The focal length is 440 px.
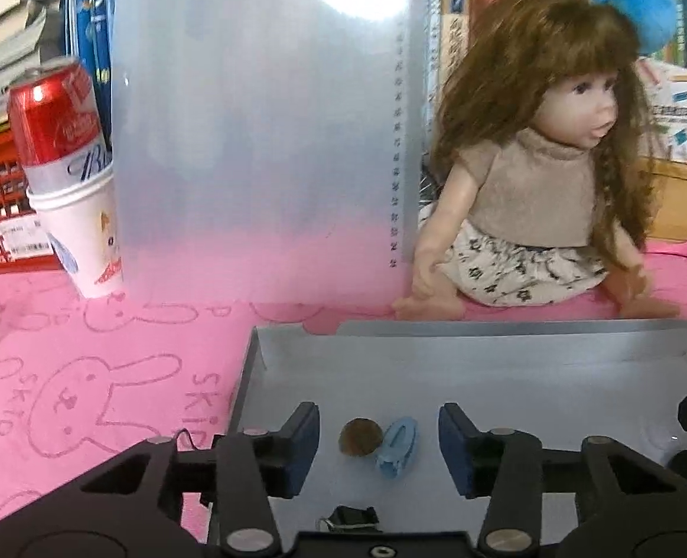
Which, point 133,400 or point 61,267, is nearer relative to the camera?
point 133,400

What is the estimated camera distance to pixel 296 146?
0.930 feet

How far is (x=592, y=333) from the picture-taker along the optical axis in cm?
23.3

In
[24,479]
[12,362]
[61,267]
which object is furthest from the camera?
[61,267]

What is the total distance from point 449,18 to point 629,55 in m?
0.144

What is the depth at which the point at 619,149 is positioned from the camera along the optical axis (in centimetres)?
25.8

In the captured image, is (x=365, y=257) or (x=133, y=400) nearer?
(x=133, y=400)

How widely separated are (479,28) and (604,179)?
13.7cm

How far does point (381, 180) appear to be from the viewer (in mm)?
287

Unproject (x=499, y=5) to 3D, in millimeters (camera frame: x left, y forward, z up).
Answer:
(-91, 222, 171)

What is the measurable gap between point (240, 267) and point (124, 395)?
0.121 metres

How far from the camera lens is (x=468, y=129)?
269 millimetres

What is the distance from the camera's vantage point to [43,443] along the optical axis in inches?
7.98

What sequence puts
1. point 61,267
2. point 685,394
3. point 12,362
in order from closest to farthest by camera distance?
point 685,394 < point 12,362 < point 61,267

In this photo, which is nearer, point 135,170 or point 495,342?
point 495,342

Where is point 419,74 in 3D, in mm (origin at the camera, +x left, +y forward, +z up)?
(-47, 263, 134)

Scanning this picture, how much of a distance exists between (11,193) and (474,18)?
16.75 inches

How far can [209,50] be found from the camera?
0.868ft

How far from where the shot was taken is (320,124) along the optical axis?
0.913 ft

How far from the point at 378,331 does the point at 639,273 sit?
194mm

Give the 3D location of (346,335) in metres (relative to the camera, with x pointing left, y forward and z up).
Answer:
(-0.001, 0.239, -0.030)

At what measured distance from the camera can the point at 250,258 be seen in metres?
0.308

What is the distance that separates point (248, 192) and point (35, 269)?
0.815ft
